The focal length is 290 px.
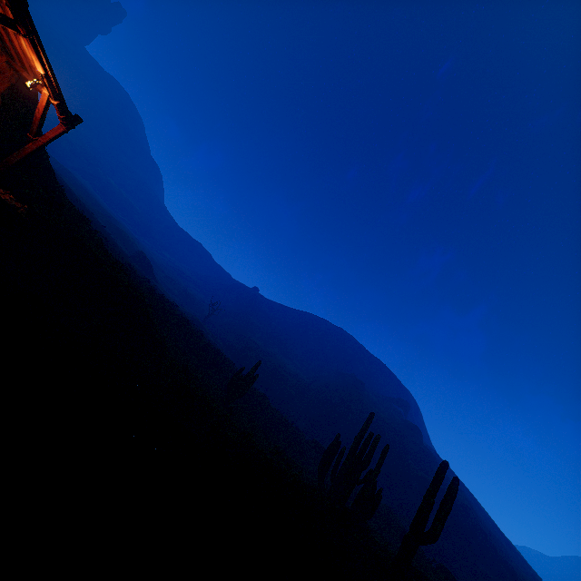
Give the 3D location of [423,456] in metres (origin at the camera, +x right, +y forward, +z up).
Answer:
(23.81, 52.00, -29.66)

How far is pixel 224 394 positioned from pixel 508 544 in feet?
204

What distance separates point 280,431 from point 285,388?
2442 centimetres

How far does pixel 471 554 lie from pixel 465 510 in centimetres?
829

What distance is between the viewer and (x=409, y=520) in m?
36.0

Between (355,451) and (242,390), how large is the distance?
340 inches

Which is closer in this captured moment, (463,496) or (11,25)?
(11,25)

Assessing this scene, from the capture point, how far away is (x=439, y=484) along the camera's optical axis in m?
9.02

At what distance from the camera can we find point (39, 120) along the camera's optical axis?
380 inches

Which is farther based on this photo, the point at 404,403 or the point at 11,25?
the point at 404,403

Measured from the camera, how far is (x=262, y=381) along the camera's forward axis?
169ft

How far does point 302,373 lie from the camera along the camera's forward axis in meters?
68.5

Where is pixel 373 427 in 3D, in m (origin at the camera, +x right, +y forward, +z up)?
(14.82, 51.84, -24.38)

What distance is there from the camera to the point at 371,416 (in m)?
18.7

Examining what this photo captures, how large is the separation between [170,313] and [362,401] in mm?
46067

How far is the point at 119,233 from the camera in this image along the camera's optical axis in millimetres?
58188

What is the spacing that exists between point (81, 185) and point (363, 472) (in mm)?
82116

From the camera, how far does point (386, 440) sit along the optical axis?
163 ft

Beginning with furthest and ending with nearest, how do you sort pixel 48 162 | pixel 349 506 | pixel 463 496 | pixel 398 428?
pixel 398 428 > pixel 463 496 > pixel 349 506 > pixel 48 162

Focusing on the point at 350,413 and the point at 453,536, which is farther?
the point at 350,413

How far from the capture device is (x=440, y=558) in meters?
31.9

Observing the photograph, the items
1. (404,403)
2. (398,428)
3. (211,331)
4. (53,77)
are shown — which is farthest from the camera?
(404,403)

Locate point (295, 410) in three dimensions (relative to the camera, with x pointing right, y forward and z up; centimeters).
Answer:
(84, 4866, -2015)
